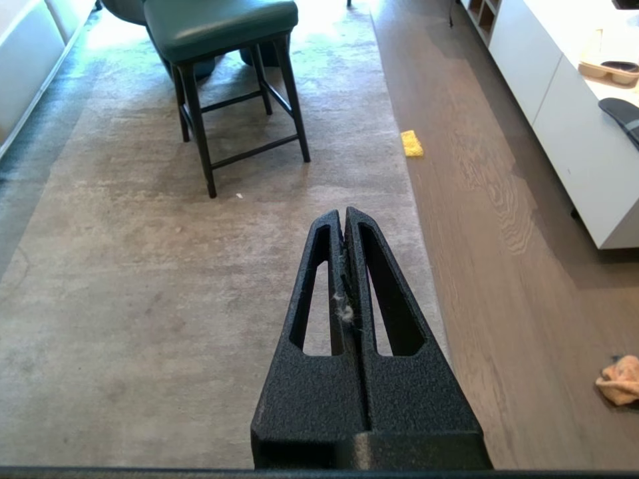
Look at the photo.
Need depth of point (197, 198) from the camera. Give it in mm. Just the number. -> 1607
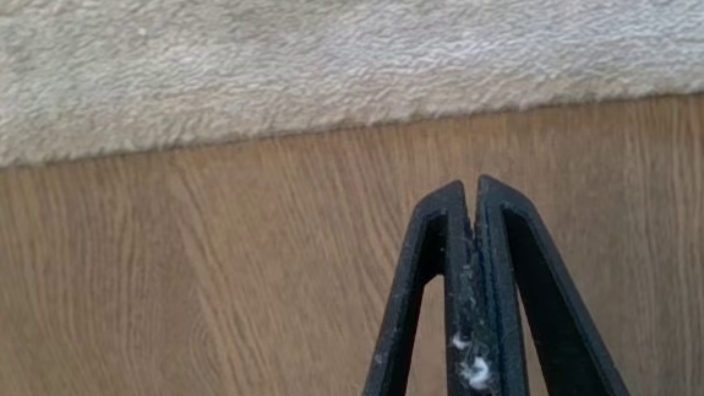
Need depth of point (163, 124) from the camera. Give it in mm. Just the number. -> 433
